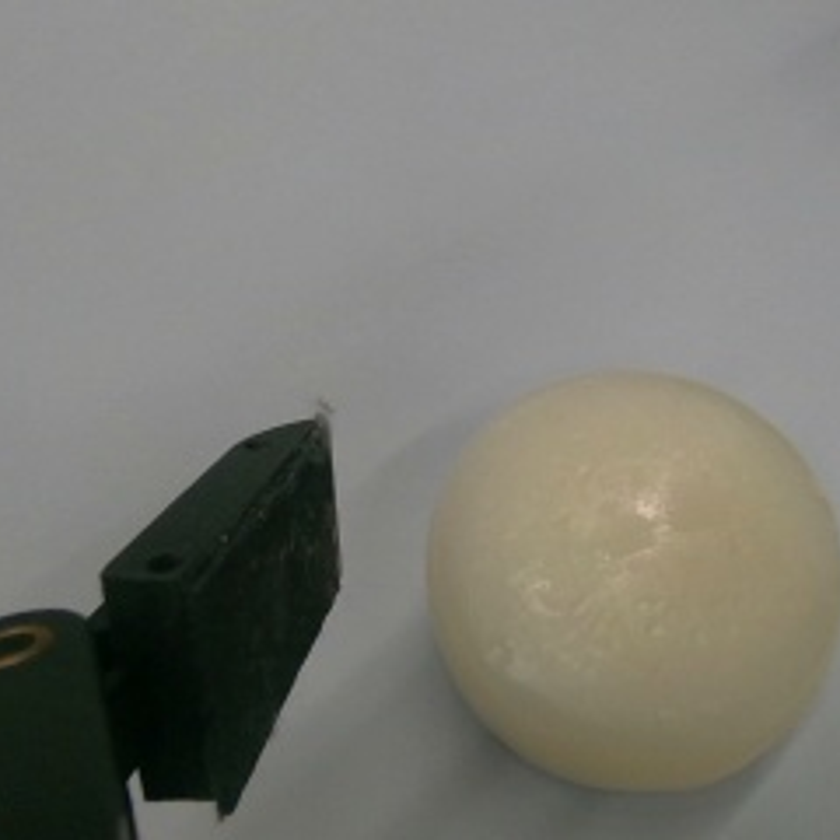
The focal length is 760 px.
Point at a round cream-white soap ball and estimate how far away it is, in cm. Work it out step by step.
Pixel: (638, 547)
Endpoints: (635, 372), (635, 789)
Size in the image = 789 - 372 = 417 px
True size ~ 6.5 cm
Depth = focal length * true size / size in the image = 760 * 6.5 / 417 = 11.8 cm
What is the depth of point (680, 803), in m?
0.127
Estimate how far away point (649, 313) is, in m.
0.182
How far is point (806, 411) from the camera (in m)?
0.170
